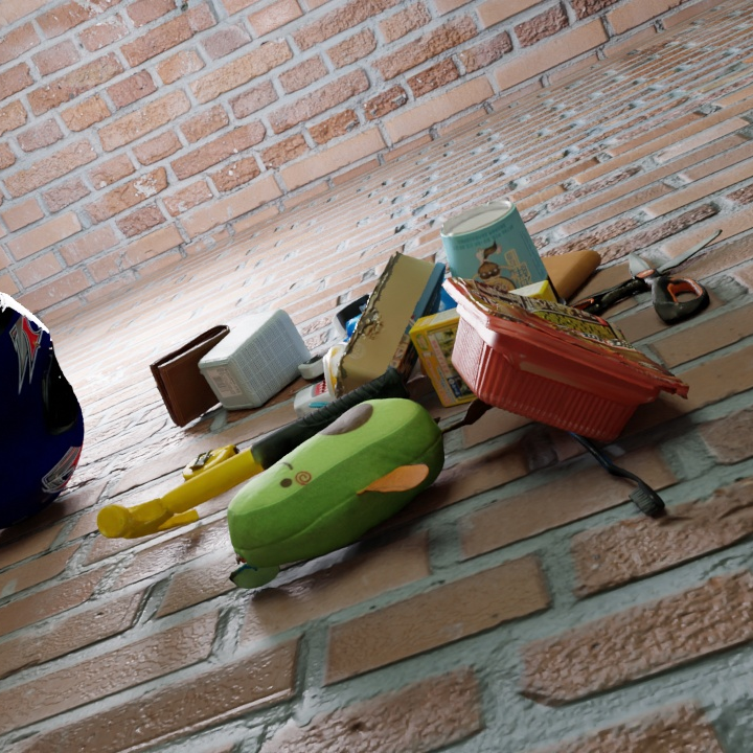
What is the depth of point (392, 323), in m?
0.94
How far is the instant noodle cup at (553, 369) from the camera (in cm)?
74.3
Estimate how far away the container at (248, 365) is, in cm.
124.9
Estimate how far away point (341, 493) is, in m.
0.73
